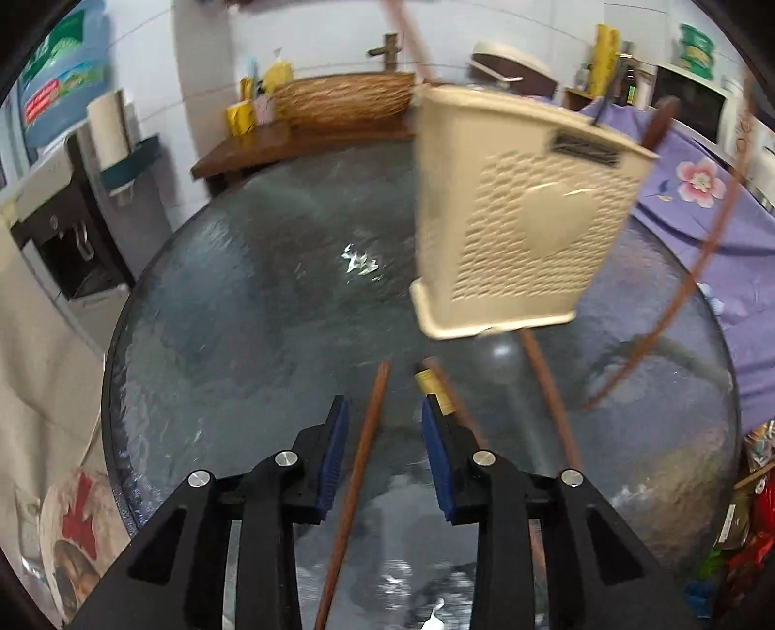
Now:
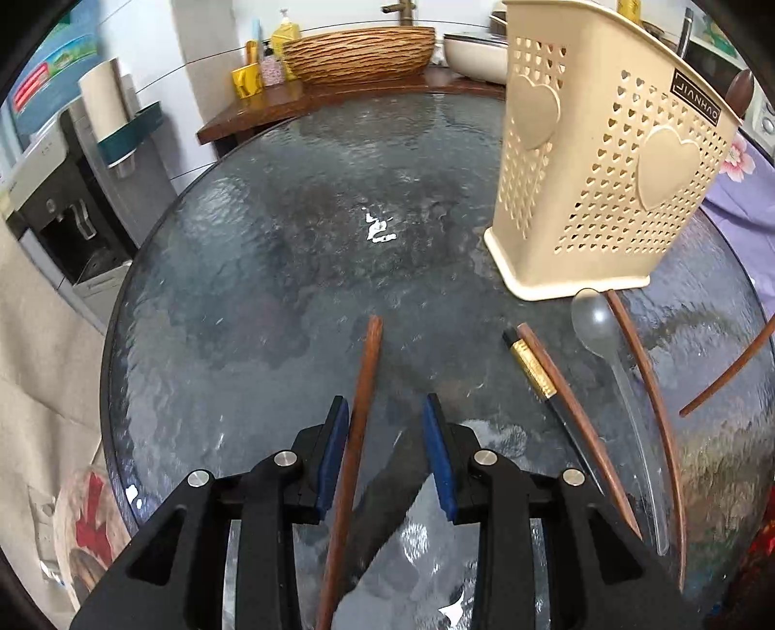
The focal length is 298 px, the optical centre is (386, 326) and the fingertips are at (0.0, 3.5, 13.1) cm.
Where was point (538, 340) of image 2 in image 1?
[444, 370]
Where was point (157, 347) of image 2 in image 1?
[152, 366]
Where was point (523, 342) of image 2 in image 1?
[431, 372]
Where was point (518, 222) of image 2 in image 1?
[429, 276]
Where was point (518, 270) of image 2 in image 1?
[434, 313]
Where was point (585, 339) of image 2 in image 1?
[486, 370]
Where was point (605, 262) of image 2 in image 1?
[511, 305]
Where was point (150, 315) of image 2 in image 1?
[146, 338]
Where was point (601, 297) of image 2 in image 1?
[508, 334]
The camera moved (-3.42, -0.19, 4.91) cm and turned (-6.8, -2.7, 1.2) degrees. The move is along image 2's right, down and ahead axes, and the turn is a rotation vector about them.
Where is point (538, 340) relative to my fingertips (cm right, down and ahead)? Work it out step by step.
Same point in image 1: (444, 370)
Lens distortion: too large to triangulate
Estimated depth ≈ 13.9 cm
Right of the camera ≈ 7.8 cm
Down from the camera ≈ 0.8 cm
Offset = (right, down, depth) − fingertips = (7.8, 0.8, 13.9) − (0.0, 3.5, 13.1) = (7.8, -2.7, 0.8) cm
Is that point where the fingertips would close? no
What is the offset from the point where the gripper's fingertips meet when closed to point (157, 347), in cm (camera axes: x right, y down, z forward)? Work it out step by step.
Same point in image 1: (152, 366)
Lens distortion: too large to triangulate
Estimated depth ≈ 15.8 cm
Right of the camera ≈ -15.7 cm
Down from the camera ≈ 1.5 cm
Offset = (right, down, depth) − fingertips = (-15.7, 1.5, 15.8) − (0.0, 3.5, 13.1) = (-15.7, -2.0, 2.7) cm
Is that point where the fingertips would close? no
